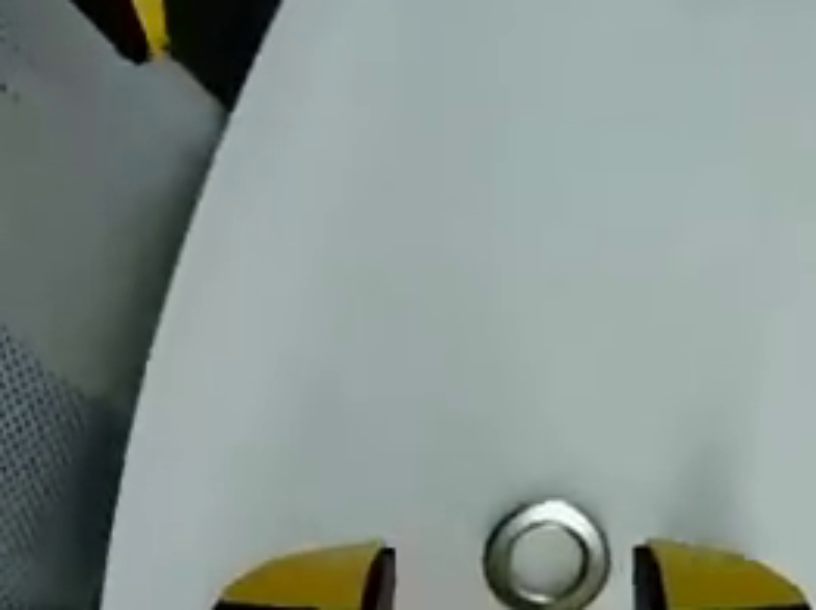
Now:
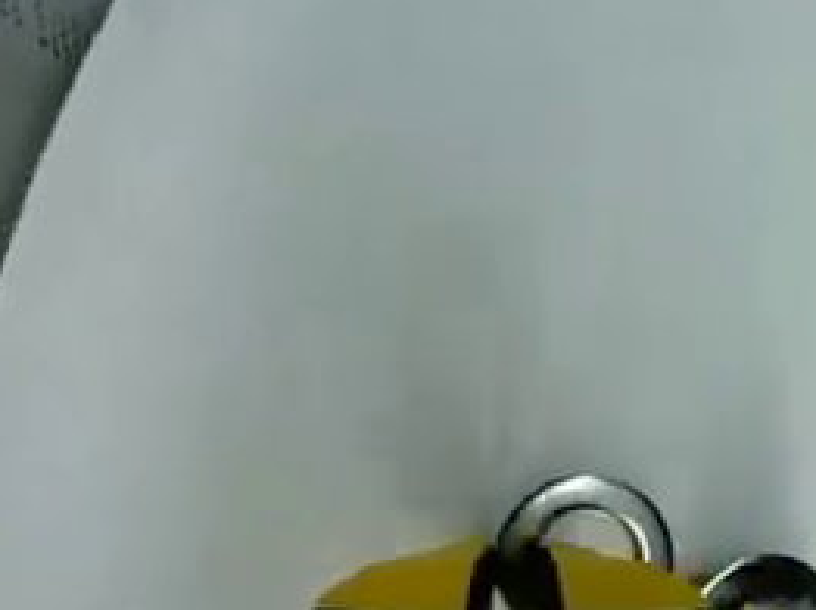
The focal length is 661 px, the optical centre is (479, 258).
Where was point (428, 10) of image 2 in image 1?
[472, 160]
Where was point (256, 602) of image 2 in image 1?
hidden
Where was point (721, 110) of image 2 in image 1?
[691, 233]
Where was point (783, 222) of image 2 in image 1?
[735, 317]
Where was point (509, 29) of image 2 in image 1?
[533, 175]
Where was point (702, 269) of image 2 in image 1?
[673, 354]
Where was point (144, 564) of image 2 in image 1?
hidden
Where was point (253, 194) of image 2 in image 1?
[351, 305]
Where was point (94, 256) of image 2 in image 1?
[229, 349]
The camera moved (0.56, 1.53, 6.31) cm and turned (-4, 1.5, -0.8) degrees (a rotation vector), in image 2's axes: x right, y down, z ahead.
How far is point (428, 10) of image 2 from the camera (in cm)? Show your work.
In image 1: (472, 160)
Lens distortion: too large to triangulate
Depth: about 16.8 cm
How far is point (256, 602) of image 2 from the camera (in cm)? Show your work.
In image 1: hidden, so can't triangulate
Depth: about 11.8 cm
